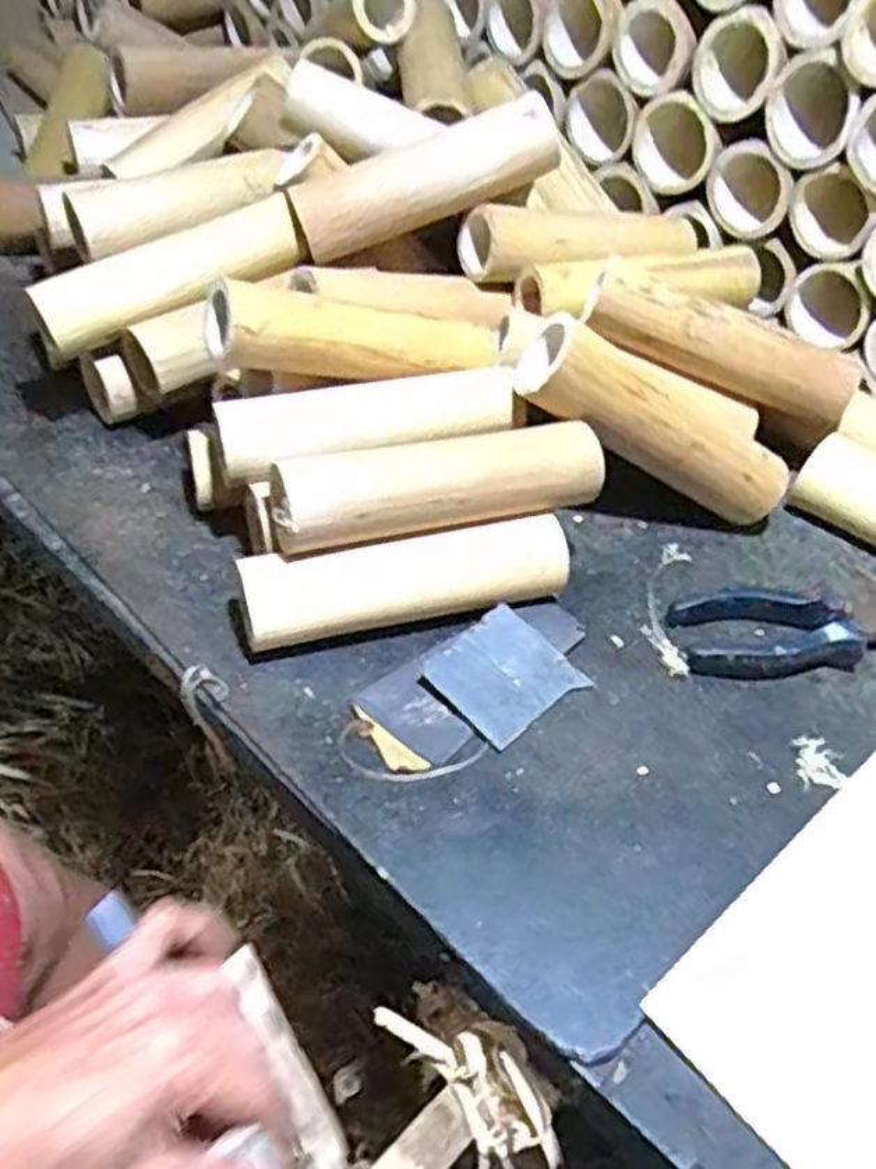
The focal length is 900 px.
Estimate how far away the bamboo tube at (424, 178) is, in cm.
60.4
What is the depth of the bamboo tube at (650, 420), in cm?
53.9
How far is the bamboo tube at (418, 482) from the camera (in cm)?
48.9
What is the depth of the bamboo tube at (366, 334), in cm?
52.9
